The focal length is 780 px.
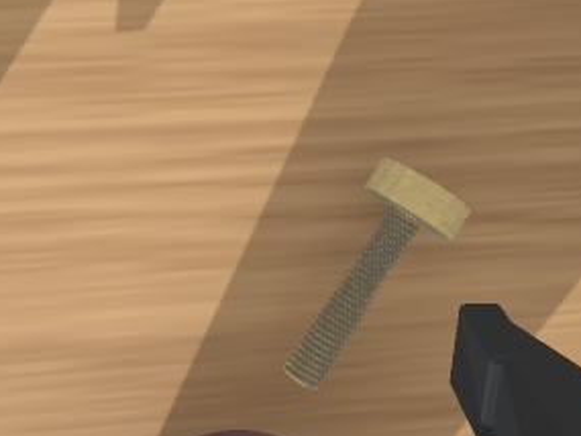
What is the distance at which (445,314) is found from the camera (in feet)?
0.69

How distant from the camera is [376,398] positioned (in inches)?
8.27

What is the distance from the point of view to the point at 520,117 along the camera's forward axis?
20.7 cm

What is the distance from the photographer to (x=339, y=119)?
0.20 meters

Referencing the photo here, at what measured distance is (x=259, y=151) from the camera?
0.637 ft

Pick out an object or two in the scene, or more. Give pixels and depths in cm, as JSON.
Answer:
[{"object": "bolt", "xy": [400, 223], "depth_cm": 18.8}]

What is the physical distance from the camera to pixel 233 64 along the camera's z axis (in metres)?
0.19
